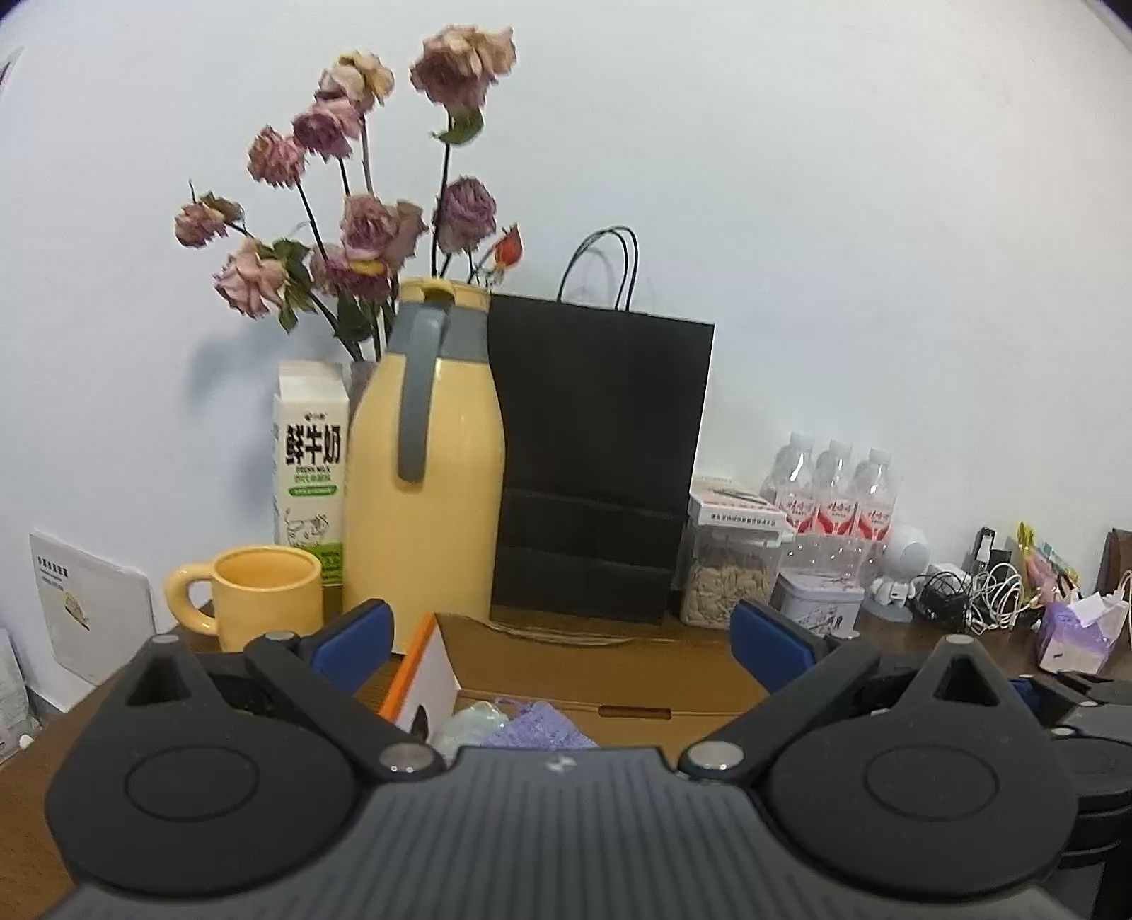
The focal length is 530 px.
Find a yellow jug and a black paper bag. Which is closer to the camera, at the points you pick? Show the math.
Yellow jug: pixel (426, 436), depth: about 36.6 cm
Black paper bag: pixel (599, 391), depth: about 53.5 cm
Depths: 36.6 < 53.5
Closer: yellow jug
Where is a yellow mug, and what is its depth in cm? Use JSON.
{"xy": [257, 576], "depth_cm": 39.5}
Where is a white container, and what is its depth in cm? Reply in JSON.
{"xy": [736, 535], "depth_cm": 52.1}
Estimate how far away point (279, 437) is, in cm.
46.4
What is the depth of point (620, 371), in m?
0.53
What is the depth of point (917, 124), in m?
0.55
